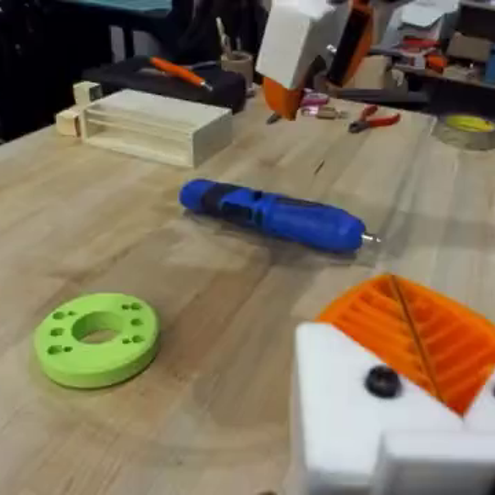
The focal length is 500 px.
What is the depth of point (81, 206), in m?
0.567
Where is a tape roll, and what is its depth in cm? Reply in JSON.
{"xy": [464, 131], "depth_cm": 78.8}
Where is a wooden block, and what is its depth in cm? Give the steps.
Location: (173, 131)
Edges: (81, 113), (229, 142)
Apparent size = sqrt((229 - 81)^2 + (142 - 113)^2) = 151 px
True size ≈ 21.2 cm
Distance = focal length * true size / apparent size = 500 * 21.2 / 151 = 70.2 cm
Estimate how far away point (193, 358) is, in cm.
38.3
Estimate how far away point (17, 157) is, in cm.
67.1
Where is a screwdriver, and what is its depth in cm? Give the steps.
Location: (314, 224)
Edges: (180, 191), (379, 241)
Apparent size = sqrt((379 - 180)^2 + (241 - 191)^2) = 205 px
True size ≈ 22.1 cm
Distance = focal length * true size / apparent size = 500 * 22.1 / 205 = 53.9 cm
